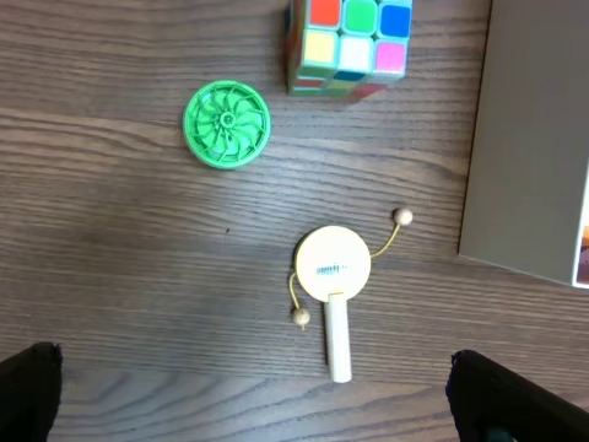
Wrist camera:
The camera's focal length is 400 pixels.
1. If the colour cube at (349, 34) slid a bit leftward in the camera's view, would the room between it and the gripper become larger or smaller?
smaller
2. Project the centers of the colour cube at (349, 34) and the green round toy onto the image's horizontal axis. Which end of the resulting interval, left or right, comes from the green round toy?
left
3. Counting pixel columns from the left edge, does the green round toy sit in a higher-numbered column than the white handle?
no
